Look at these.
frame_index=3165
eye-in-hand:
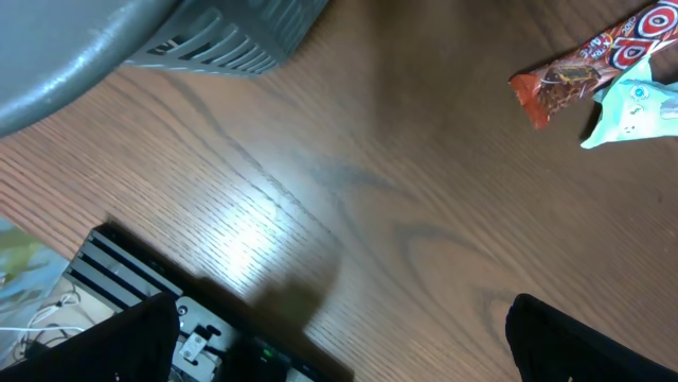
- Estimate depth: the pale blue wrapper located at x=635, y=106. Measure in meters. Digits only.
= 0.280
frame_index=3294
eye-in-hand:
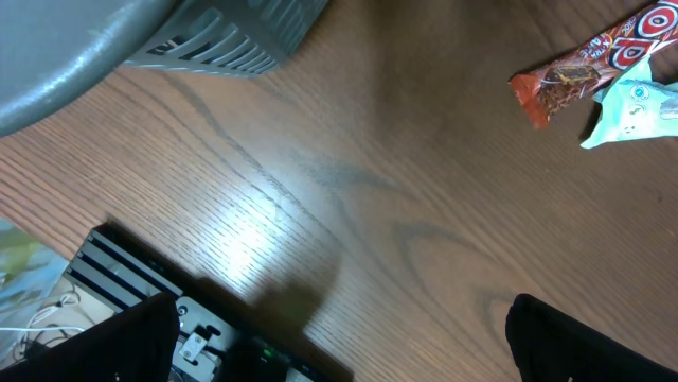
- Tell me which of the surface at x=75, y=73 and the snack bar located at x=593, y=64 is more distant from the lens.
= snack bar located at x=593, y=64
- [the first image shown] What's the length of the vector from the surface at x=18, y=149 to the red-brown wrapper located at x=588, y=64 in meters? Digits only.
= 0.538
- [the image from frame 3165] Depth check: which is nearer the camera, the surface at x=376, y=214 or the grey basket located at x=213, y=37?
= grey basket located at x=213, y=37
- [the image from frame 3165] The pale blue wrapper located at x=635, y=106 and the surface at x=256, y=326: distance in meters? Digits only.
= 0.399
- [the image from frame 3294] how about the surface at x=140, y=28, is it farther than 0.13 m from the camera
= No.
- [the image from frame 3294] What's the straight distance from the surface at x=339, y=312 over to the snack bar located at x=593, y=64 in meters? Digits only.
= 0.332
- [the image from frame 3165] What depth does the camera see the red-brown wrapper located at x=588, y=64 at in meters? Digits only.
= 0.302
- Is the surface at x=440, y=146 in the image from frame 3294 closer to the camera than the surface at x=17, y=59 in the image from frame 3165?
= No.
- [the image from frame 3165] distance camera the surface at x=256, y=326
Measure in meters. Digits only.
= 0.358
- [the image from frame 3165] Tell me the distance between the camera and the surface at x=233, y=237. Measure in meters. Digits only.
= 0.342
